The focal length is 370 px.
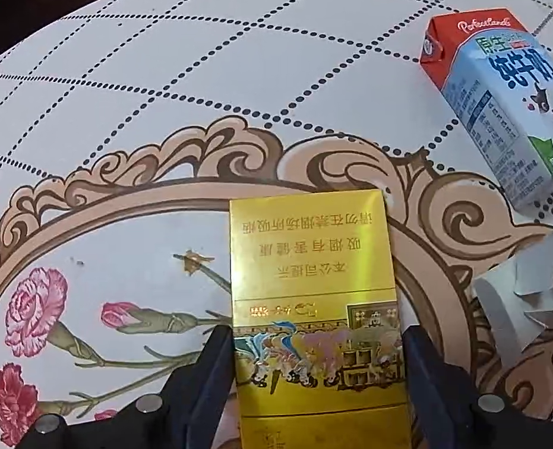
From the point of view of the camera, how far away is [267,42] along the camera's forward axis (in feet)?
0.551

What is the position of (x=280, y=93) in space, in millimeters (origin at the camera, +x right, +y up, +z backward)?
(1, 59, -156)

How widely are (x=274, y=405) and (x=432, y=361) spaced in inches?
1.96

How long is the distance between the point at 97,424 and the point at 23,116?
0.193 m

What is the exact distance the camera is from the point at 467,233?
4.98 inches

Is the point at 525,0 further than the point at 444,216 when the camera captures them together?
Yes

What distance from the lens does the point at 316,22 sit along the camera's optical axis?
170 mm

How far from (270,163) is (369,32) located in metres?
0.092

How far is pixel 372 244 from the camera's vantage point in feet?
0.382

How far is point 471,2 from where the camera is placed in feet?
0.557

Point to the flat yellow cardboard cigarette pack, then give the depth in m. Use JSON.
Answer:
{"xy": [318, 340], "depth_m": 0.108}

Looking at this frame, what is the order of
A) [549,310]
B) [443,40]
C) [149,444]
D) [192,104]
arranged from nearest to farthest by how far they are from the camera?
[149,444] < [549,310] < [443,40] < [192,104]

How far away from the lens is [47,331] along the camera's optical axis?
133mm

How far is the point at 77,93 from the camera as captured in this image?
17.5 centimetres

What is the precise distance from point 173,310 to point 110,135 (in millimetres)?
91

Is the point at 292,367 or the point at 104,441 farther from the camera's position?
the point at 292,367

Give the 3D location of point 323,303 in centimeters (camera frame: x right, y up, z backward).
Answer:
(1.4, -2.5, -11.1)

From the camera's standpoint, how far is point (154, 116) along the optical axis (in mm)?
160
